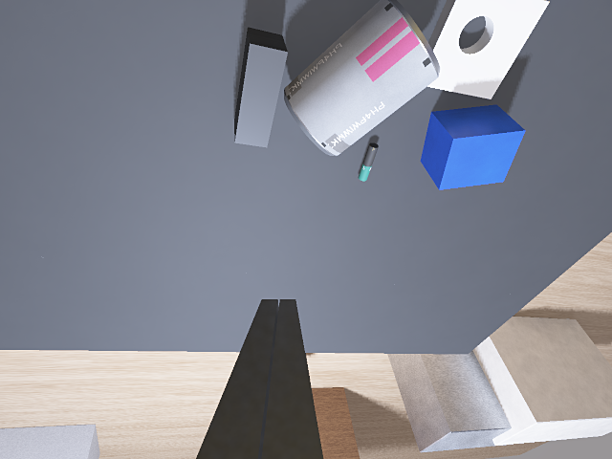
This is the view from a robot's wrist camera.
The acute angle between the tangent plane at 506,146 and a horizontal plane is 0 degrees.
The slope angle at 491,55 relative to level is 0 degrees.
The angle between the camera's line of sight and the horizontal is 44 degrees.
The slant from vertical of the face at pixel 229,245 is 90 degrees.
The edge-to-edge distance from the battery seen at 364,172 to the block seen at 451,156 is 2.1 inches.
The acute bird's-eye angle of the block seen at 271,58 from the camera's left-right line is 75 degrees.
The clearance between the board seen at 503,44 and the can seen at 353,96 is 0.4 inches.
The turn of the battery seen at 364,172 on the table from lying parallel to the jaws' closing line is 79 degrees.
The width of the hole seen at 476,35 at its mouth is 1.2 inches.
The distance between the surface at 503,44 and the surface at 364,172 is 6.7 inches.
